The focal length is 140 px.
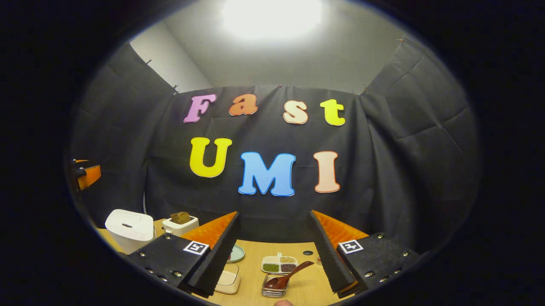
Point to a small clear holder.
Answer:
(273,291)

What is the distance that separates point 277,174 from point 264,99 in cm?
67.6

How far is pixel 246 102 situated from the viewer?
99.9 centimetres

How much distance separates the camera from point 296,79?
2116 mm

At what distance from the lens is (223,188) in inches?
32.58

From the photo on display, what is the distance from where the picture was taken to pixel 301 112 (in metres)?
0.97

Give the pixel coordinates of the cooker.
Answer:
(130, 229)

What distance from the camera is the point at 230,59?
1.69 metres

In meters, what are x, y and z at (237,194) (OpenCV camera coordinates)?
(-0.226, 0.287, 0.817)

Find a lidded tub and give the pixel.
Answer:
(228, 280)

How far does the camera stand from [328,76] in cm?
189.6

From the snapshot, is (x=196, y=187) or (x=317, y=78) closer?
(x=196, y=187)

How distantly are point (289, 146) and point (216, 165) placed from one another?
50.7 cm

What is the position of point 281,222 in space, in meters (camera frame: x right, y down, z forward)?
(0.053, 0.486, 0.764)

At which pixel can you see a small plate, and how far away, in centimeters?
[236, 253], 47.9 centimeters

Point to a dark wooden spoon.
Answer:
[291, 273]

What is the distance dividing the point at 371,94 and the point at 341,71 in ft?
4.64

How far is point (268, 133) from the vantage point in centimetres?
92.3

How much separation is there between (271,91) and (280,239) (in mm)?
1295

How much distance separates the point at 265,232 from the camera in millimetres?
750

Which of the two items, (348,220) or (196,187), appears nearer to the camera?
(348,220)

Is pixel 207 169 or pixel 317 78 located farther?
pixel 317 78
